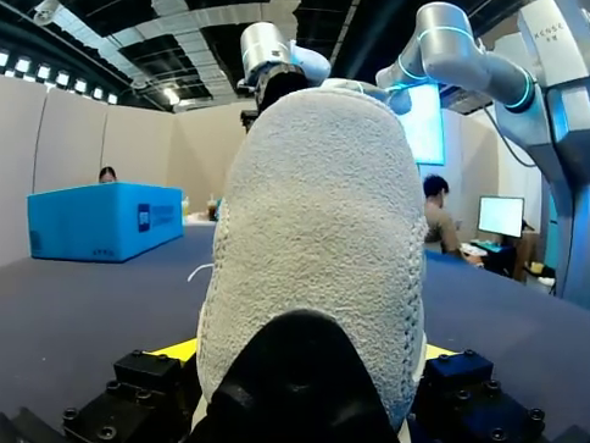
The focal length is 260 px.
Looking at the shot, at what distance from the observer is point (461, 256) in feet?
5.190

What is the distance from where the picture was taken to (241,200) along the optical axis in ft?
0.233

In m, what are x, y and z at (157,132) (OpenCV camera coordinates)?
(-1.494, -0.993, 2.415)

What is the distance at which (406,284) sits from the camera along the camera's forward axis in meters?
0.061

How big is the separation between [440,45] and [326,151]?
19.96 inches

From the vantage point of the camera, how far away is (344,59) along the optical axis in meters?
4.353

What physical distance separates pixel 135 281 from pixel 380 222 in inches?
13.35

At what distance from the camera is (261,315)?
60mm

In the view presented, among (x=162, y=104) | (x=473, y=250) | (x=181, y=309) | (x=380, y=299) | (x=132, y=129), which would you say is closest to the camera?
(x=380, y=299)

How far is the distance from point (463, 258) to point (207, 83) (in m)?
5.720

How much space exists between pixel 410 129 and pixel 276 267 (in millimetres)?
2004

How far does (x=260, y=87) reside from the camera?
402mm

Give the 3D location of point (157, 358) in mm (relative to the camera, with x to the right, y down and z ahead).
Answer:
(-46, 44, 67)

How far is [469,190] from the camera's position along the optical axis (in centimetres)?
225.4

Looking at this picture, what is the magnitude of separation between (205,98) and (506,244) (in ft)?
20.295

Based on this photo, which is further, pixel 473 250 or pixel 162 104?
pixel 162 104

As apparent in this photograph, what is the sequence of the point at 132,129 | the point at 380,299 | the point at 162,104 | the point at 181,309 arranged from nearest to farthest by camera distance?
the point at 380,299 → the point at 181,309 → the point at 132,129 → the point at 162,104

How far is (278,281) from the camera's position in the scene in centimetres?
6.1

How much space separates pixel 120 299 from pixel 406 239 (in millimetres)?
286

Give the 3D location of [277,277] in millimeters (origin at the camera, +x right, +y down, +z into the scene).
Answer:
(-4, 14, 61)

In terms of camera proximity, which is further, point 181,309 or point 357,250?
point 181,309

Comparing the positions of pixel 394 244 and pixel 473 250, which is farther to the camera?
pixel 473 250

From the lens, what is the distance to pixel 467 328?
0.574 ft
